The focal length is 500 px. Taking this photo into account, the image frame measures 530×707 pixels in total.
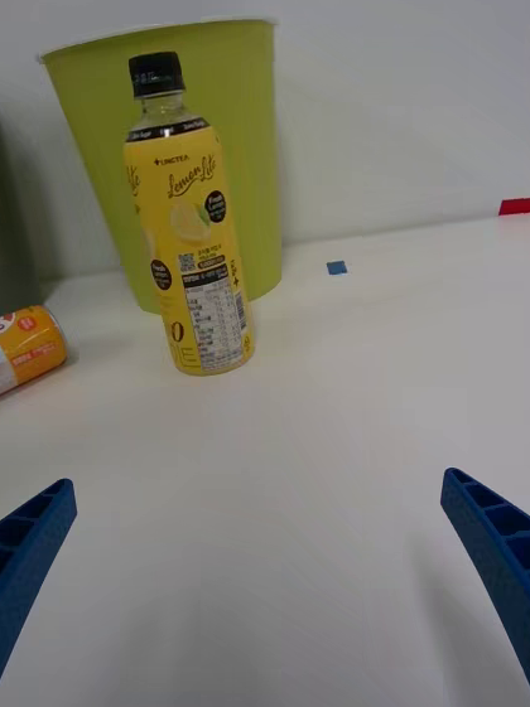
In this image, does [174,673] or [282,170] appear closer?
[174,673]

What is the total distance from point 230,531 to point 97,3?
52.3 cm

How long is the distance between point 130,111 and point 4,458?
263 mm

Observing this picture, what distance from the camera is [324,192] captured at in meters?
0.589

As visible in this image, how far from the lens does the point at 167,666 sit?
181 mm

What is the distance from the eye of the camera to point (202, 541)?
0.752 ft

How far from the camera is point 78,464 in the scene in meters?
0.291

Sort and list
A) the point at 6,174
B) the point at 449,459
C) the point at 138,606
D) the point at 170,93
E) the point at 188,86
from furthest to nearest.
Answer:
the point at 6,174
the point at 188,86
the point at 170,93
the point at 449,459
the point at 138,606

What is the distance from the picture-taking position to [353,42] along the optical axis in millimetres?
511

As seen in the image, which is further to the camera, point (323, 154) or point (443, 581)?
point (323, 154)

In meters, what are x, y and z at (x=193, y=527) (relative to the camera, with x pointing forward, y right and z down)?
(0.237, -0.034, 0.083)

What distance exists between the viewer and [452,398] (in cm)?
29.8

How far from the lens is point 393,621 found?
0.184 metres

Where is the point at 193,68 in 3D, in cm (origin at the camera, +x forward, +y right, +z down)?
(35.7, -5.2, -21.0)

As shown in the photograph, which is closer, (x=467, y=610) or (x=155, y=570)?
(x=467, y=610)

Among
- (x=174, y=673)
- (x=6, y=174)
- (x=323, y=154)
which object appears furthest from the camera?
(x=323, y=154)

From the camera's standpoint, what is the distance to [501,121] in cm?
55.9

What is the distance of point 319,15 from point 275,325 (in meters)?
0.335

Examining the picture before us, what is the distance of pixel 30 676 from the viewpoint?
7.26 inches

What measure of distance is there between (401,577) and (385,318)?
24.1 centimetres

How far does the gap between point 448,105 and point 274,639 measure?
56.6 cm

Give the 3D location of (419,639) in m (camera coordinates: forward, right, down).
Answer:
(0.177, 0.055, 0.102)

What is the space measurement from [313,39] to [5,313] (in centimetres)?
42.6
